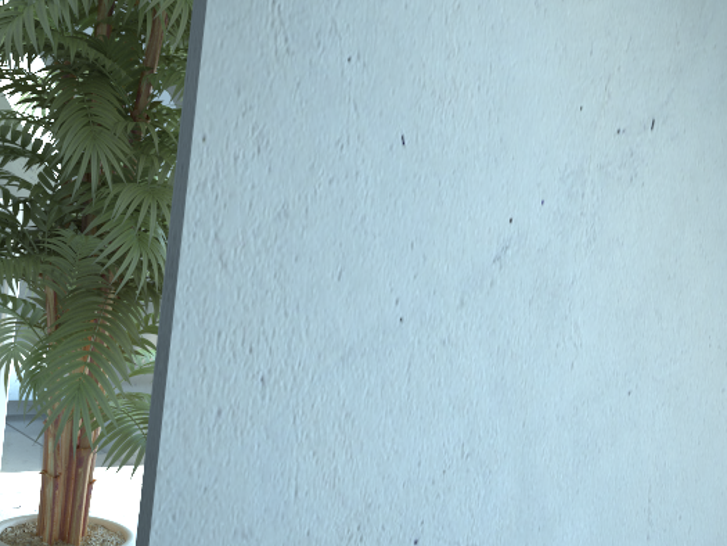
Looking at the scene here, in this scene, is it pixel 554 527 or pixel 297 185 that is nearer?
pixel 297 185

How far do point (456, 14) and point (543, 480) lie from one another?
0.66 metres

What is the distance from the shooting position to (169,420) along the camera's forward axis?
4.51ft

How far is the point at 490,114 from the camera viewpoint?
5.22 ft

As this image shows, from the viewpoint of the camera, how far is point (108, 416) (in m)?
1.35

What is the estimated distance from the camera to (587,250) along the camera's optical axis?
5.67 ft

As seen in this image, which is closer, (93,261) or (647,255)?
(93,261)

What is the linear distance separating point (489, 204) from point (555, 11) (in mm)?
280

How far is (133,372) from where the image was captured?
1.36 m

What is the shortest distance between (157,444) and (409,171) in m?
0.45

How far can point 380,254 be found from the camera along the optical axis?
1.52 m

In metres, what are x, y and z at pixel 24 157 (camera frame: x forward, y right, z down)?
(1.26, -0.34, -0.12)

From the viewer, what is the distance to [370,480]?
155 cm

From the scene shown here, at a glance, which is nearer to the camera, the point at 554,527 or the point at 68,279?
the point at 68,279

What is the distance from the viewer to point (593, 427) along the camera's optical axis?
5.84 ft

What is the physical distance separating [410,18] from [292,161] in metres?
0.24

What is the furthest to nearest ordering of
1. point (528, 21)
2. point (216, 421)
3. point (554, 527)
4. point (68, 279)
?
point (554, 527), point (528, 21), point (216, 421), point (68, 279)

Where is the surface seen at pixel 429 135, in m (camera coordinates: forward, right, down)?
(1.54, 0.08, -0.17)

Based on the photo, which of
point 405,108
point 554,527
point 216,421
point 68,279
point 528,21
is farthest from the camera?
point 554,527

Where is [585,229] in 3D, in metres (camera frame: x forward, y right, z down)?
(1.72, 0.31, -0.06)

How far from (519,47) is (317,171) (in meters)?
0.35

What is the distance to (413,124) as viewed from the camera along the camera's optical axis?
152 centimetres

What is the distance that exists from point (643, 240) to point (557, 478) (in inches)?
14.5
